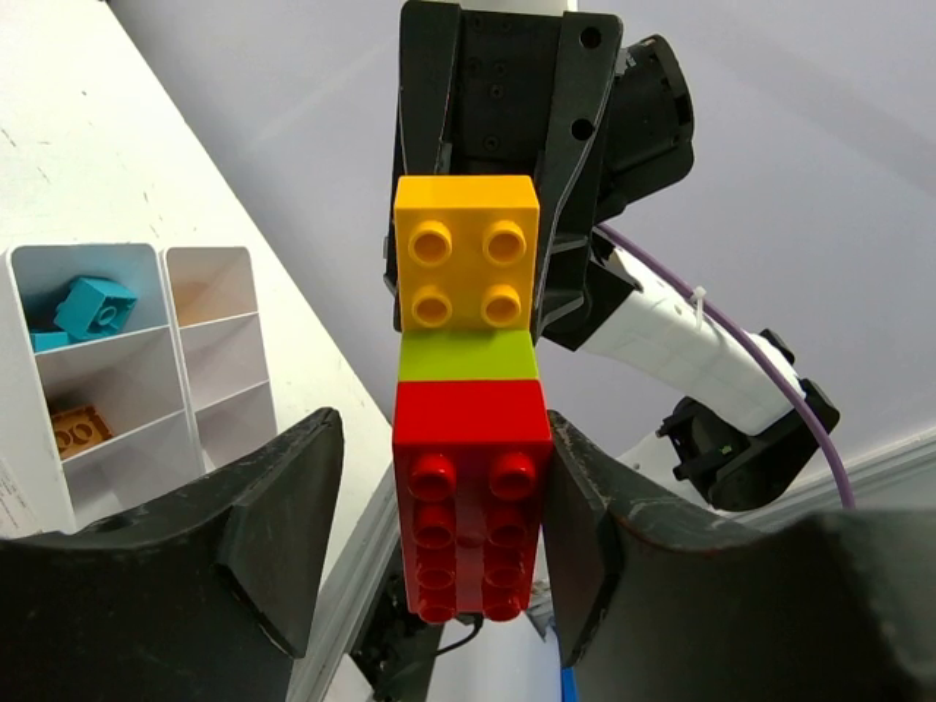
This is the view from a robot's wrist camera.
**Question:** Does the cyan lego located at column 95, row 310 lie on the left-hand or right-hand side of the gripper?
1. left
2. right
**Answer:** 1.

**Question:** Quick check: fingertips to the yellow brick located at column 465, row 227, along the approach axis, how far?
1. 3.7 cm
2. 2.0 cm
3. 12.9 cm
4. 6.9 cm
**Answer:** 2.

**Question:** What's the camera's distance to the red lego located at column 473, row 439?
1. 18.0 cm
2. 11.4 cm
3. 7.2 cm
**Answer:** 2.

**Question:** depth from camera for the cyan lego located at column 95, row 310
1. 51.1 cm
2. 13.7 cm
3. 21.3 cm
4. 33.0 cm
**Answer:** 4.

**Question:** Fingertips: closer than 3.7 cm to the lime green brick located at column 430, row 354?
1. Yes
2. No
**Answer:** 1.

**Question:** How big is the sideways gap from the hand to the red lego located at column 473, row 439, and which way?
**Answer:** 0.9 cm to the right

**Question:** aim check on the yellow brick located at column 465, row 227, tolerance 2 cm
1. No
2. Yes
**Answer:** 1.

